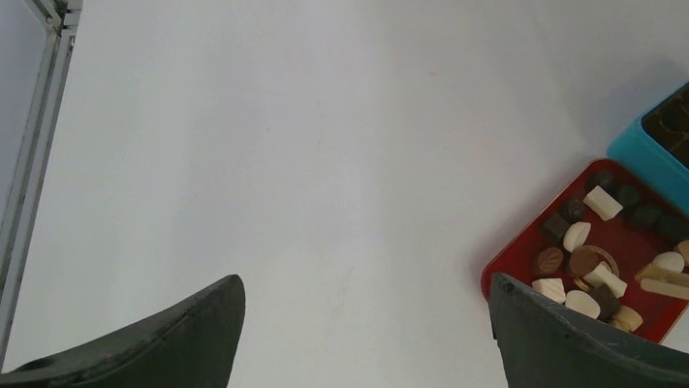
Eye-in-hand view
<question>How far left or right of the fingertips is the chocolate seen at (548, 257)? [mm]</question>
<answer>Estimate: 186 mm right.</answer>
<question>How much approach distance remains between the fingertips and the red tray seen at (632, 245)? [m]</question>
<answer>0.197 m.</answer>
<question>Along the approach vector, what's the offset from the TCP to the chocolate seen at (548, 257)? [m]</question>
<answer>About 0.171 m, forward only.</answer>
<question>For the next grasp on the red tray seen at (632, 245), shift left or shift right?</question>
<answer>right</answer>
